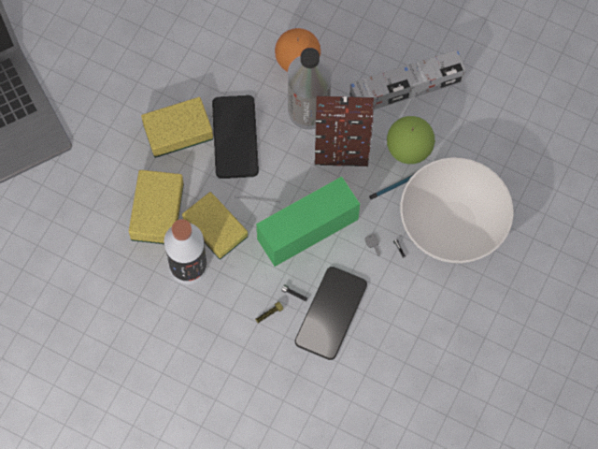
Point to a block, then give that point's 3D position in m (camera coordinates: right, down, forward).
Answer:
(307,221), at (0.014, -0.005, 2.441)

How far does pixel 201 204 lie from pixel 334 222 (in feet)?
0.72

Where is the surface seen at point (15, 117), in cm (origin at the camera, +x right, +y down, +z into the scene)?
(-46.9, -17.7, 256.8)

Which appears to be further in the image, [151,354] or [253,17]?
[253,17]

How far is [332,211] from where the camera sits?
2447 millimetres

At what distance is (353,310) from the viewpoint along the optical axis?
2451 mm

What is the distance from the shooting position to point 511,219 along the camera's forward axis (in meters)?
2.45

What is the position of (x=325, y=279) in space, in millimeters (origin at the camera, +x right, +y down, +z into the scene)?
(42, 87, 2470)

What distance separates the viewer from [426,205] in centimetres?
251.7

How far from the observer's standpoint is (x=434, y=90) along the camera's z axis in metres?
2.60

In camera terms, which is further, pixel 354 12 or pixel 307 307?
pixel 354 12

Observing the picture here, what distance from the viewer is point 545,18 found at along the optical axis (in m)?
2.65

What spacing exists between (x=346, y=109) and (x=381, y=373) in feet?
1.36

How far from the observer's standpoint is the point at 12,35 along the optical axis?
2.59m

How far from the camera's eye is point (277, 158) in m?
2.56

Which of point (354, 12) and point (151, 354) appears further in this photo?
point (354, 12)

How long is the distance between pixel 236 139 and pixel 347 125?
23.5cm

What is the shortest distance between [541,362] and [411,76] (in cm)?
51.6
